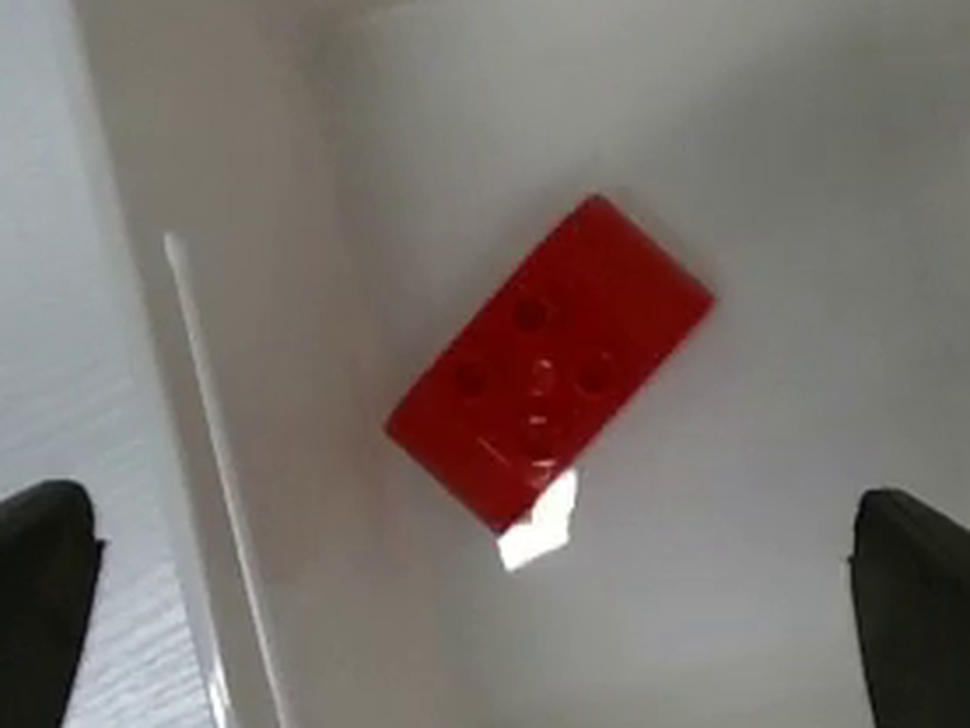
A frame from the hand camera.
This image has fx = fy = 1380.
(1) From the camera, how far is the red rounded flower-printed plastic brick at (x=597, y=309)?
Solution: From the lens, the red rounded flower-printed plastic brick at (x=597, y=309) is about 9.9 in away.
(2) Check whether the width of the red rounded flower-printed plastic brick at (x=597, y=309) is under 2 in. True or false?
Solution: True.
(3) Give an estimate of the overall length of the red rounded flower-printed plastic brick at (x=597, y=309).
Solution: In real life, the red rounded flower-printed plastic brick at (x=597, y=309) is about 2.3 in long.
